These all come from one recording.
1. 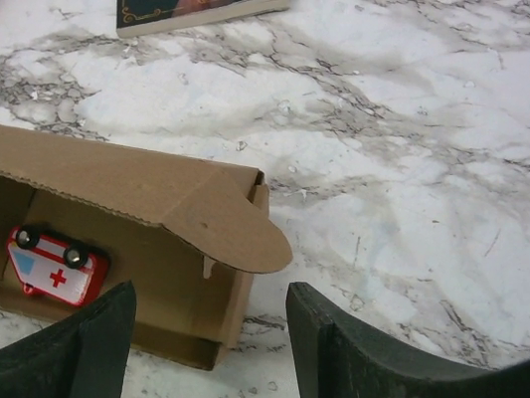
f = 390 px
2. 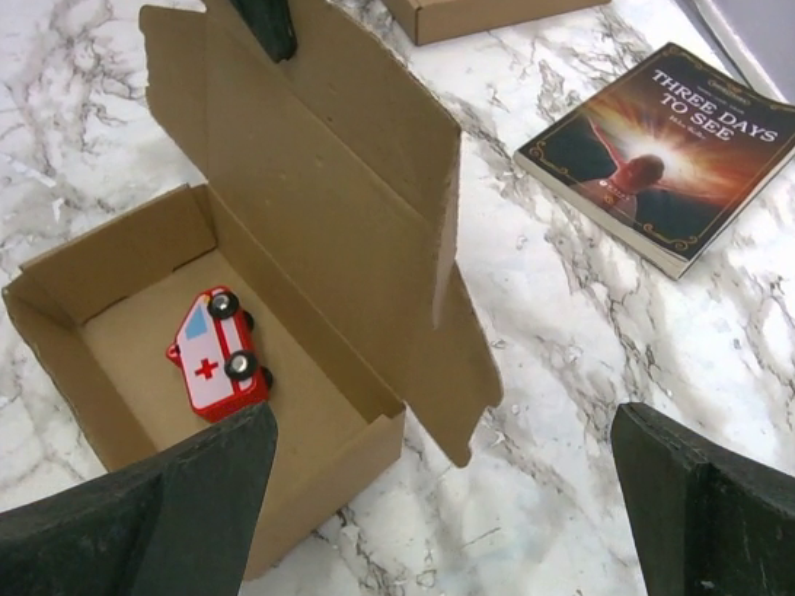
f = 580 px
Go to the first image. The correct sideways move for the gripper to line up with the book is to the left.
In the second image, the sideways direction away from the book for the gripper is left.
